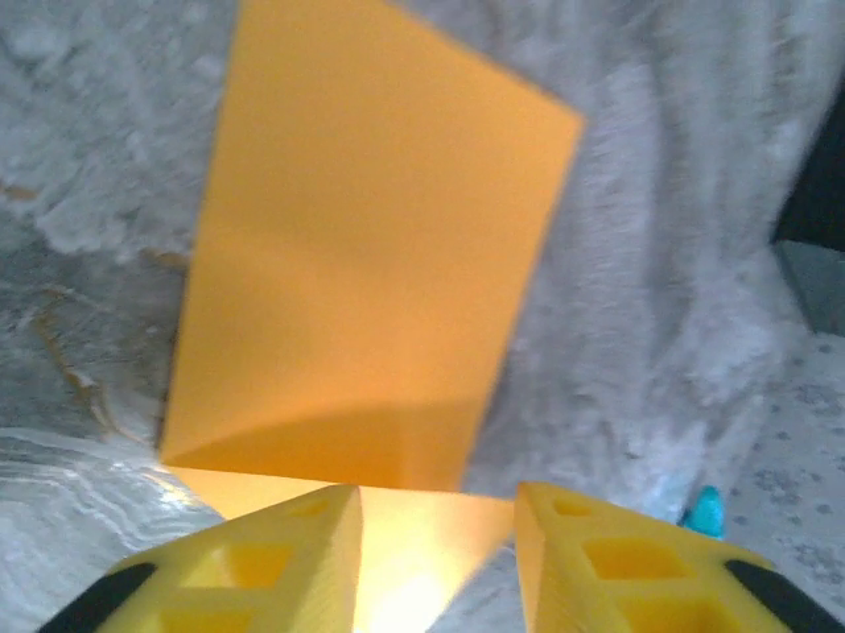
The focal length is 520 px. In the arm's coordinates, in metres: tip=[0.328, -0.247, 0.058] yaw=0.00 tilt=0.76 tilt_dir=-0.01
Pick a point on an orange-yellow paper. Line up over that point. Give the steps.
Orange-yellow paper: pixel (386, 178)
Where the gripper would land: (306, 406)
Offset right in the picture ~ 0.025 m
Offset up in the picture ~ 0.049 m
Picture right, in the arm's axes = (cos(yaw), sin(yaw)) = (cos(0.00), sin(0.00)) = (1.000, 0.000)
Picture up, in the arm's axes = (-sin(yaw), cos(yaw)) = (0.000, 1.000)
Move = offset right * picture right + offset up * picture up = 0.025 * (1.000, 0.000) + 0.049 * (0.000, 1.000) = (0.025, 0.049) m
New position = tip + move = (0.328, -0.247) + (0.025, 0.049) = (0.353, -0.198) m
Length of the move = sqrt(0.025**2 + 0.049**2) = 0.055 m
Lined up to begin with (within 0.02 m)? 0.055 >= 0.02, so no
